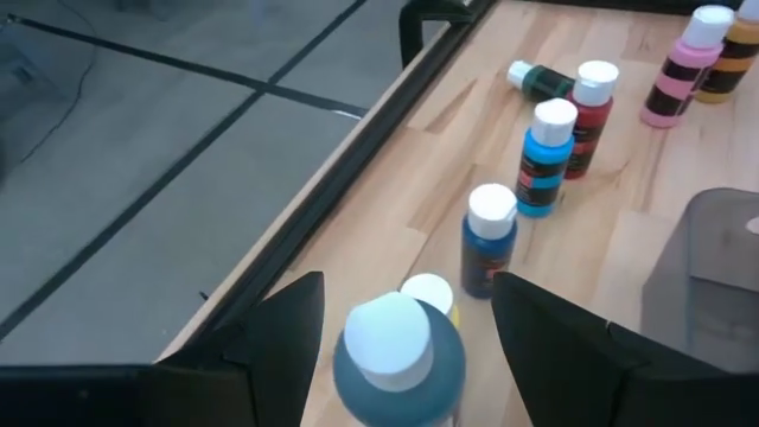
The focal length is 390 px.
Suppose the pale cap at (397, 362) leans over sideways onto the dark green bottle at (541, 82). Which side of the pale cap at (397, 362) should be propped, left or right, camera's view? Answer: right
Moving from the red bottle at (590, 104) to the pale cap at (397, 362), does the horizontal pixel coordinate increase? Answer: no
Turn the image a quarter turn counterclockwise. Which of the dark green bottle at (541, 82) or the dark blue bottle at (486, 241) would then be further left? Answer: the dark green bottle
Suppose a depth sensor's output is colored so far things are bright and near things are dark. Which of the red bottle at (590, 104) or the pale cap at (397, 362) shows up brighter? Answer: the red bottle
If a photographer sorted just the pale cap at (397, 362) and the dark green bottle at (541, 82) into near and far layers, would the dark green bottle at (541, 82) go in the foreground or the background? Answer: the background
